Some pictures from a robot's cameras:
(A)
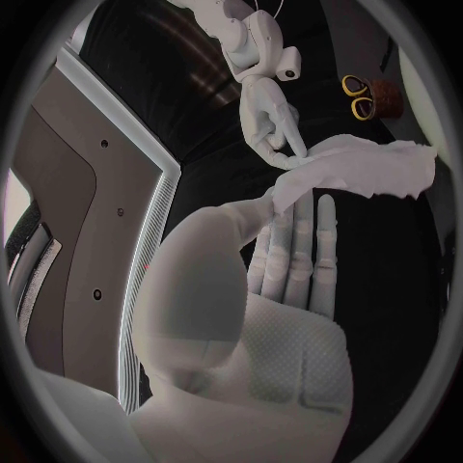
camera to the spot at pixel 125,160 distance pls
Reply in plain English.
Somewhere near 87.3 cm.
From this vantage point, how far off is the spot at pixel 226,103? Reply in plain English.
84.9 cm, roughly.
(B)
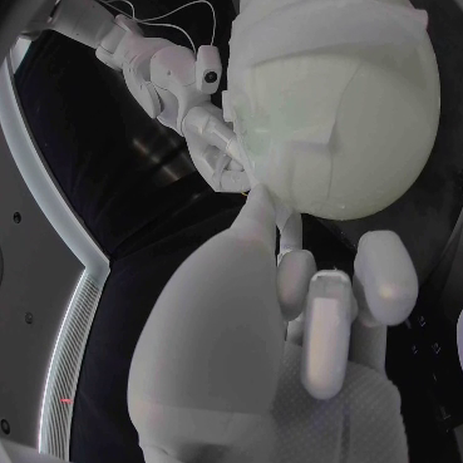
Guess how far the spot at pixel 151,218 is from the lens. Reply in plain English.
Estimated at 121.7 cm.
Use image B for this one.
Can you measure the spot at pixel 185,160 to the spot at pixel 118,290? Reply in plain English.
It's about 85.7 cm.
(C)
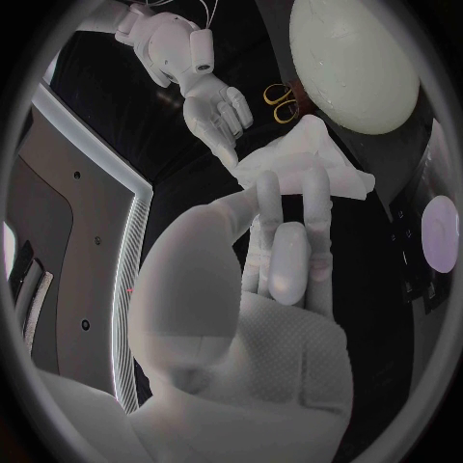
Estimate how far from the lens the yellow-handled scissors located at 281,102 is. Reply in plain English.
About 25.7 cm from the camera.
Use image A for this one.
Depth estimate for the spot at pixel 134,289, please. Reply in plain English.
91.3 cm.
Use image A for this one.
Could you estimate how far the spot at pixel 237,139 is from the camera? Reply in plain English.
Close to 99.0 cm.
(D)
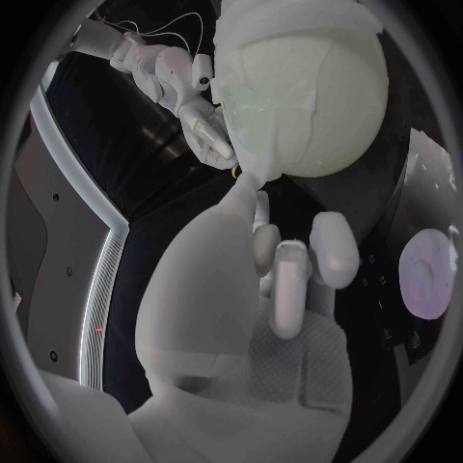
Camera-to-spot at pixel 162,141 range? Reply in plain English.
Approximately 86.6 cm.
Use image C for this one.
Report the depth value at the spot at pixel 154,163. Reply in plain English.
118.5 cm from the camera.
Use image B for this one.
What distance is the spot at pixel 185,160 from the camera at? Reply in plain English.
It's about 104.1 cm away.
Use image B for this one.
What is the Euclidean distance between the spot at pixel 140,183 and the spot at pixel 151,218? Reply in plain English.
approx 22.5 cm
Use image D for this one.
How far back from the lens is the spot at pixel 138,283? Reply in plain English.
Roughly 80.5 cm from the viewpoint.
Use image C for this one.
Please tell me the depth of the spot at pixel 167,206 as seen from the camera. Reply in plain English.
The depth is 110.4 cm.
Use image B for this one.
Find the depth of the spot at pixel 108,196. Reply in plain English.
I'd say 110.6 cm.
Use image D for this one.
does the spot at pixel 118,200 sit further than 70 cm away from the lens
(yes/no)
Yes.
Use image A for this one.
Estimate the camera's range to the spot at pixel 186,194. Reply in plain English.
116.2 cm, roughly.
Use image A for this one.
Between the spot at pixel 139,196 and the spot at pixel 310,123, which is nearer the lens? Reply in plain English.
Going with the spot at pixel 310,123.
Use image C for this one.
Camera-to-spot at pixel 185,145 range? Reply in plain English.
Roughly 108.4 cm from the viewpoint.
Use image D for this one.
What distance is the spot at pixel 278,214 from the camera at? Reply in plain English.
I'd say 63.6 cm.
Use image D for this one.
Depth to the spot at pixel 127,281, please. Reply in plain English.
The spot at pixel 127,281 sits about 85.5 cm away.
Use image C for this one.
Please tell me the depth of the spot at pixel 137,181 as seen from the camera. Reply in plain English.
Around 119.8 cm.
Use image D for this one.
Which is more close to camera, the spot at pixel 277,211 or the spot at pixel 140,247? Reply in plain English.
The spot at pixel 277,211 is in front.
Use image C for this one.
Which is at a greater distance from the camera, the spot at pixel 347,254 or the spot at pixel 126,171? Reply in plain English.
The spot at pixel 126,171.
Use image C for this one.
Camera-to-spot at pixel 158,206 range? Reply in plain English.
About 119.9 cm.
